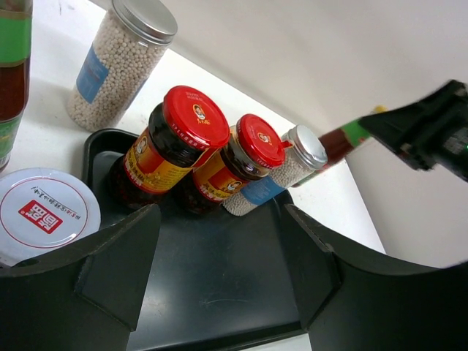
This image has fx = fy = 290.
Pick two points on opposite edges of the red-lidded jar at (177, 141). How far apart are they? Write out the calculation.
Physical size ≈ 13.8 cm
Edges: (126, 204), (211, 100)
Size in pixels = √((211 − 126)² + (204 − 100)²) = 134 px
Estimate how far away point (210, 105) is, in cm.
26.2
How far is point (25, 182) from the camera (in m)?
0.165
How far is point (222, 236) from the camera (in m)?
0.381
